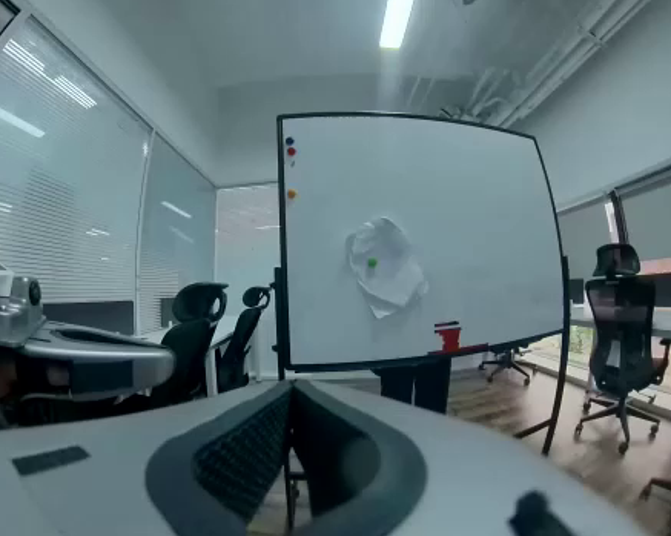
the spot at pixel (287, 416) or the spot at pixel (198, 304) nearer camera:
The spot at pixel (287, 416)
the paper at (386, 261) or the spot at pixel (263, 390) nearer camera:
The spot at pixel (263, 390)
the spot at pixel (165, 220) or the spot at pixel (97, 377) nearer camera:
The spot at pixel (97, 377)
